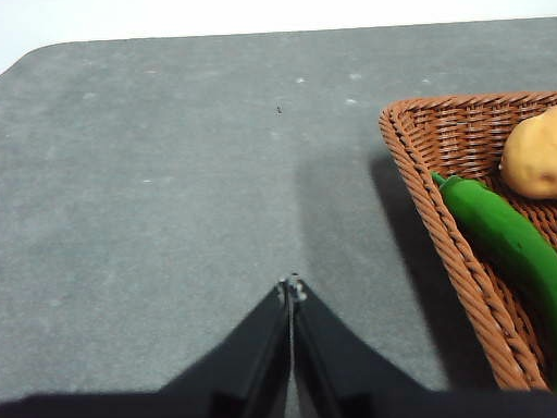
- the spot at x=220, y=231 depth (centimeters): 34.6
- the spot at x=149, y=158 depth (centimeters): 43.4
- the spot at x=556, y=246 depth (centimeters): 29.8
